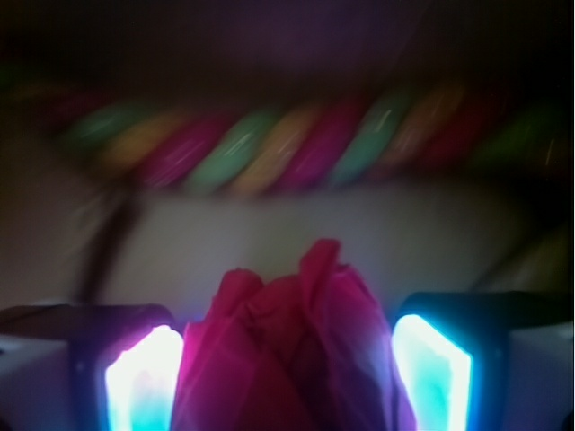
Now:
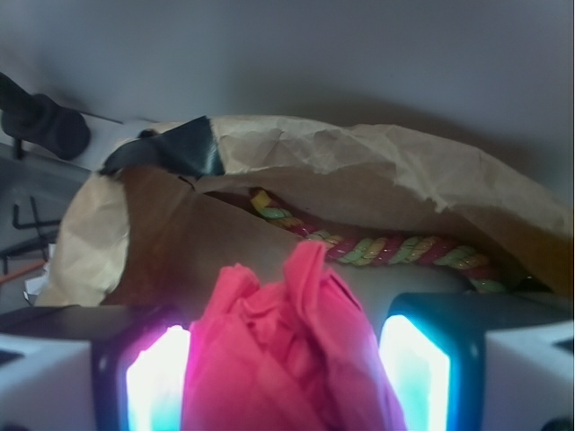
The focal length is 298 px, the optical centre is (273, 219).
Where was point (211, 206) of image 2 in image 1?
out of view
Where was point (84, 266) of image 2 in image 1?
out of view
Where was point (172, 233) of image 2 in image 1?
out of view
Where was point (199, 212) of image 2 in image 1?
out of view
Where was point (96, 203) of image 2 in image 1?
out of view
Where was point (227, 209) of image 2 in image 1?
out of view
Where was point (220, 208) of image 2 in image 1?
out of view
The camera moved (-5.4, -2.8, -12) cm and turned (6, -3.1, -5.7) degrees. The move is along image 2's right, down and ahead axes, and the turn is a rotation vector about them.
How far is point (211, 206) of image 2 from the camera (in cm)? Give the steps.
Match in image 1: out of view, so can't triangulate
Estimated depth ≈ 21.3 cm
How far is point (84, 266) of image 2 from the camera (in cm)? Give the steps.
Match in image 1: out of view, so can't triangulate
Estimated depth ≈ 9.5 cm
